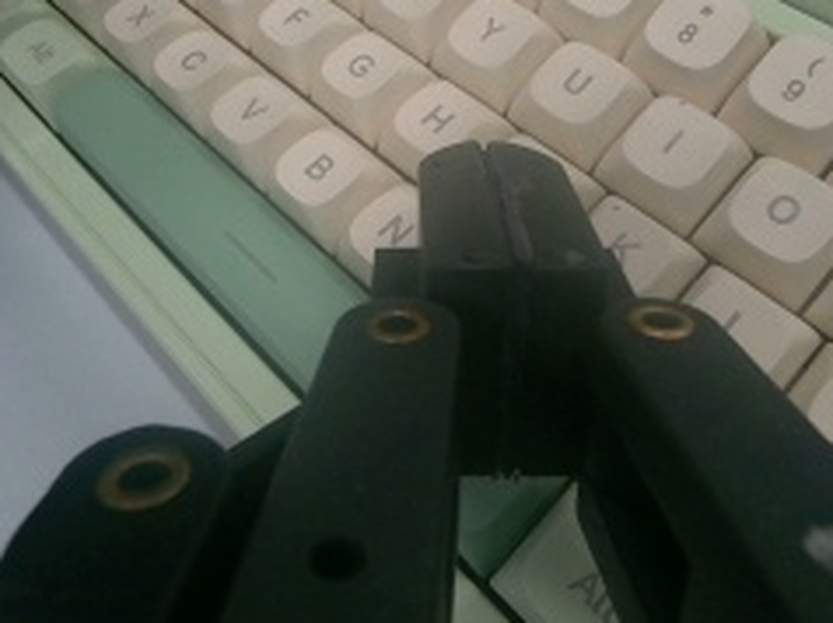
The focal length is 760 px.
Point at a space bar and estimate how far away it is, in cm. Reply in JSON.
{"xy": [253, 260], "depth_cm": 12.2}
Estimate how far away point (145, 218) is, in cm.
13.4
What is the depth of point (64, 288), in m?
0.159
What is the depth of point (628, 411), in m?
0.066
